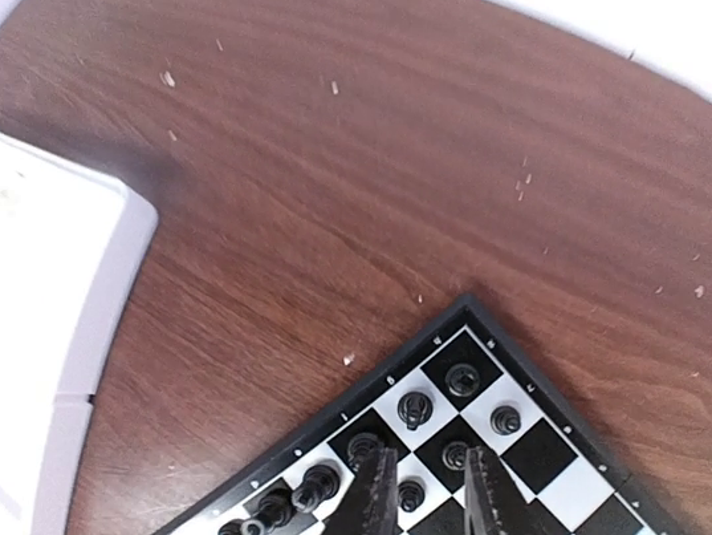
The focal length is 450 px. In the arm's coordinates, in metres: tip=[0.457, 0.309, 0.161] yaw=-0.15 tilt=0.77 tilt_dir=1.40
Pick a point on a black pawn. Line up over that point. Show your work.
Black pawn: pixel (415, 405)
Going straight down, the gripper lands at: (426, 426)
Offset right in the image ≈ -0.006 m
Offset up in the image ≈ 0.010 m
Image right, in the arm's axes = (cos(yaw), sin(yaw)) = (cos(-0.15), sin(-0.15)) = (0.989, -0.149)
Image up, in the arm's axes = (-sin(yaw), cos(yaw)) = (0.149, 0.989)
Move = offset right * image right + offset up * image up = -0.006 * (0.989, -0.149) + 0.010 * (0.149, 0.989) = (-0.004, 0.011) m
Target = tip + move = (0.457, 0.309) + (-0.004, 0.011) = (0.453, 0.320) m
Length of the move = sqrt((-0.004)^2 + 0.011^2) = 0.012 m
Lined up before moving (within 0.02 m)? 0.012 < 0.02, so yes
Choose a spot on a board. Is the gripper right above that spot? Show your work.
Board: pixel (590, 505)
Going straight down, the gripper lands at: (426, 426)
Offset right in the image ≈ 0.087 m
Offset up in the image ≈ -0.052 m
Image right, in the arm's axes = (cos(yaw), sin(yaw)) = (cos(-0.15), sin(-0.15)) = (0.989, -0.149)
Image up, in the arm's axes = (-sin(yaw), cos(yaw)) = (0.149, 0.989)
Move = offset right * image right + offset up * image up = 0.087 * (0.989, -0.149) + (-0.052) * (0.149, 0.989) = (0.078, -0.064) m
Target = tip + move = (0.457, 0.309) + (0.078, -0.064) = (0.535, 0.245) m
Length of the move = sqrt(0.078^2 + (-0.064)^2) = 0.101 m
Lined up (within 0.02 m)? 0.101 >= 0.02, so no
